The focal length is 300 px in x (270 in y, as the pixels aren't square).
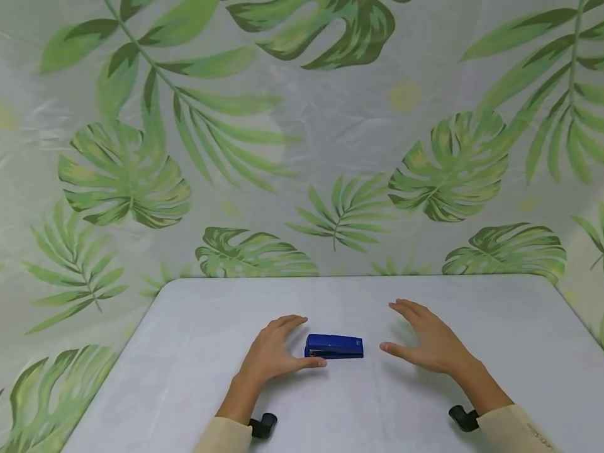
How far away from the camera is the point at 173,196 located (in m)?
0.66

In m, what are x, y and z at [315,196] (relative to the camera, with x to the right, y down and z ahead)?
(0.028, -0.067, 0.610)

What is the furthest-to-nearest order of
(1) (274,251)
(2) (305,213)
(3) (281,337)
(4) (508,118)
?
1. (1) (274,251)
2. (2) (305,213)
3. (3) (281,337)
4. (4) (508,118)

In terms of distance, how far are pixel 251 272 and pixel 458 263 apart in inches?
20.74

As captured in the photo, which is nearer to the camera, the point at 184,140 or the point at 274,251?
the point at 184,140

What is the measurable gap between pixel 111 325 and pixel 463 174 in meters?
0.77

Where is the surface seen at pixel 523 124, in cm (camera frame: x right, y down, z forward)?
(36.8, -18.8, 46.9)

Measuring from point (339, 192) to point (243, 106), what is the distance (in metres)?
0.24

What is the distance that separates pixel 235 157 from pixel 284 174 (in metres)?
0.10

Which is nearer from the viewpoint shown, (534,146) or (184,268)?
(534,146)

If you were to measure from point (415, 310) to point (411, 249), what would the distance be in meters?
0.21

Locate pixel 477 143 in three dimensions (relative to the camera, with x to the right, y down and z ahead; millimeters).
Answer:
(311, -163, 510)

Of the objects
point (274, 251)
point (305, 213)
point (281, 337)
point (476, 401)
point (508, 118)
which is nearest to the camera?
point (476, 401)

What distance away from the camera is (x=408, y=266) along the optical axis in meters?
0.75

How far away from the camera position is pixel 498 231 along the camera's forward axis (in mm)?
640

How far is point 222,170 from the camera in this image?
606mm

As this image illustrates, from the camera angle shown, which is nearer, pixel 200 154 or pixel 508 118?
pixel 508 118

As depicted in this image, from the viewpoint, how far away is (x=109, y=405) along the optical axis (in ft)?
1.91

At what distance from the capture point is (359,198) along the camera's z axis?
23.75 inches

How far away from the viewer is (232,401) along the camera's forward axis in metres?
0.48

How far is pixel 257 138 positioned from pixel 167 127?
0.510ft

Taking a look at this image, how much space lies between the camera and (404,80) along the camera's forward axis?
17.72 inches

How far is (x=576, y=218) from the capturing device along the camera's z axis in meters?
0.60
